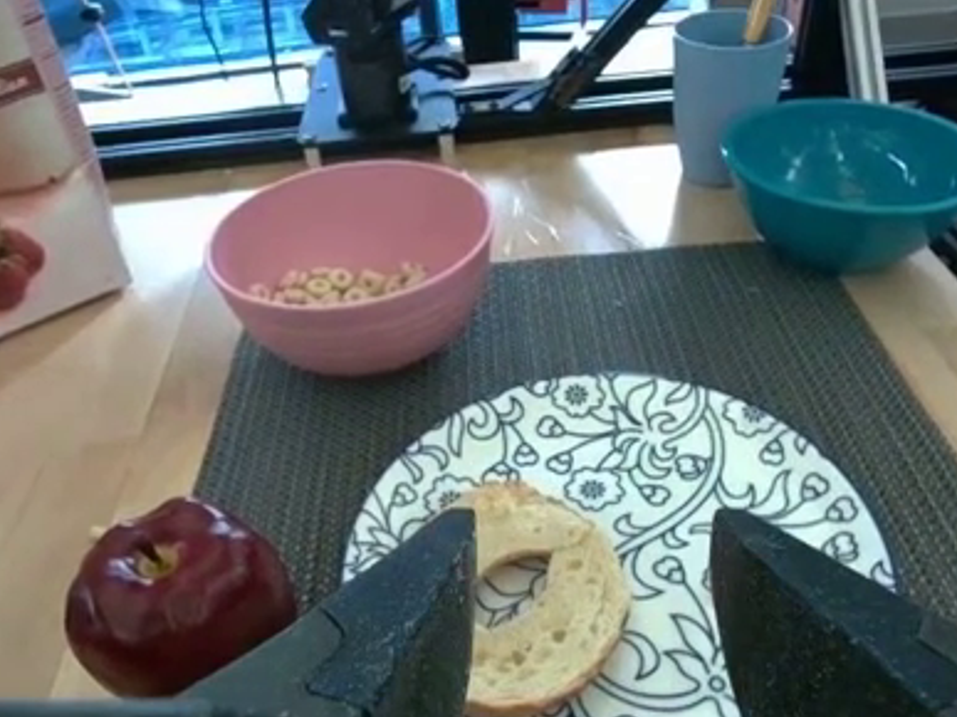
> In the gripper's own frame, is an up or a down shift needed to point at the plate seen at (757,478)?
down
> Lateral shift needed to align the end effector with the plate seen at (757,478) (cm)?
9.5 cm right
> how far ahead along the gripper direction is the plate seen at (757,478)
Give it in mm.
approx. 224 mm
